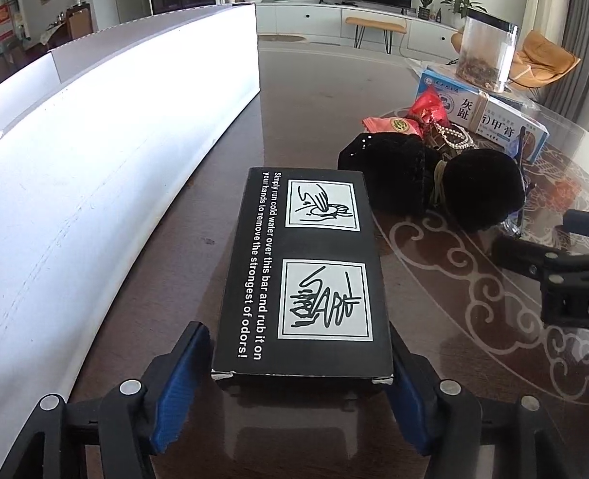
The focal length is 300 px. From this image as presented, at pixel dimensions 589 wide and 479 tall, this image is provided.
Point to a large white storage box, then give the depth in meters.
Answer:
(66, 185), 0.092 meters

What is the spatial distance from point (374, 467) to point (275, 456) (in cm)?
4.0

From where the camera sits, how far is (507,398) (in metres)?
0.101

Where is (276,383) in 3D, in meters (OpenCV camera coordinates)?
(-0.006, 0.045, 0.087)

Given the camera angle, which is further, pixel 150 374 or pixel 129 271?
pixel 129 271

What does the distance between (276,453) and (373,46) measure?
283.8cm

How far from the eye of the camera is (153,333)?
0.411ft

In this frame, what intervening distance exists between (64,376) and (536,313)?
9.90 inches

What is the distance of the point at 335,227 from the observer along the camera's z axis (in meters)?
0.120

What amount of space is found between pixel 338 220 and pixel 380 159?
6.1cm

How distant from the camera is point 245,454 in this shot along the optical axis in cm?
9.3

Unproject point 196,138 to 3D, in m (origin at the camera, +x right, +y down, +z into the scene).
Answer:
(-0.068, -0.071, 0.193)

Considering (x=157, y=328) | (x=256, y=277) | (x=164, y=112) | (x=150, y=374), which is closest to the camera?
(x=150, y=374)

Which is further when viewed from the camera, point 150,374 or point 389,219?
point 389,219

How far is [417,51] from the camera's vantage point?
7.000 feet

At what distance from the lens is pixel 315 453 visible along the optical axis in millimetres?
94

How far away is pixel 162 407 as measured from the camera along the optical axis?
0.218 feet

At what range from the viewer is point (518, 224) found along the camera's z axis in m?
0.172
